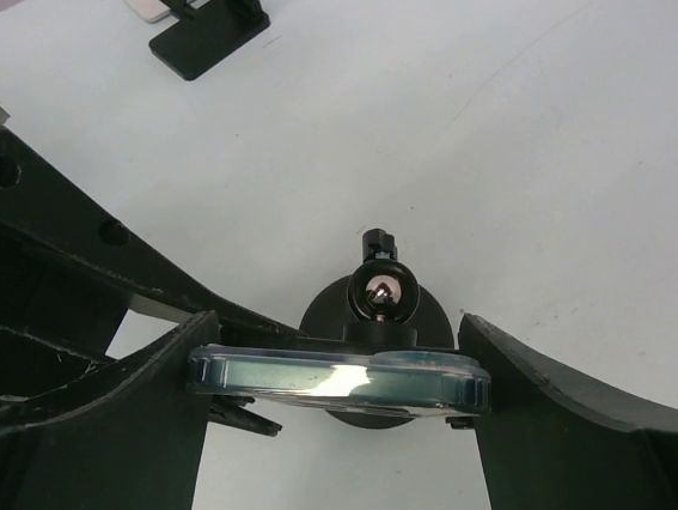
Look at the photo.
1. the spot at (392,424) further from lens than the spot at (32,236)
Yes.
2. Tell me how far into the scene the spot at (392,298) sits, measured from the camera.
18.7 cm, roughly.
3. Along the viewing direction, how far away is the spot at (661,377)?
The camera is 32.9 cm from the spot at (661,377).
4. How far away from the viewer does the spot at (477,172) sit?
That's 41.4 cm.
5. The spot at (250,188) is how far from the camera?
41.8 cm or so.
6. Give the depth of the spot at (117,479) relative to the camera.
Around 7.8 cm.
